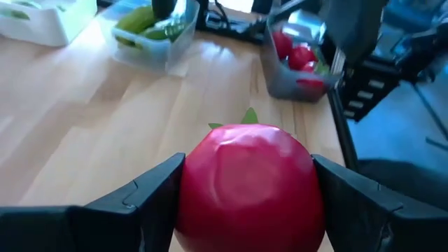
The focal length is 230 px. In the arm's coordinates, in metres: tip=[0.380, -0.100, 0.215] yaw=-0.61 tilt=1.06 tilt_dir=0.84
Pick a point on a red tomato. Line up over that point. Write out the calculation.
Red tomato: at (250, 207)
Where the gripper would land: (246, 167)
Offset right in the image: about -0.006 m
Offset up in the image: about -0.028 m
Image right, in the arm's axes = (cos(yaw), sin(yaw)) = (cos(-0.61), sin(-0.61)) = (0.820, -0.573)
Image up, in the arm's axes = (-sin(yaw), cos(yaw)) = (0.573, 0.820)
Move = offset right * image right + offset up * image up = -0.006 * (0.820, -0.573) + (-0.028) * (0.573, 0.820) = (-0.021, -0.020) m
New position = tip + move = (0.380, -0.100) + (-0.021, -0.020) = (0.359, -0.120) m
Length of the move = sqrt((-0.021)^2 + (-0.020)^2) = 0.029 m
Lined up before the move (within 0.02 m)? 0.029 >= 0.02, so no
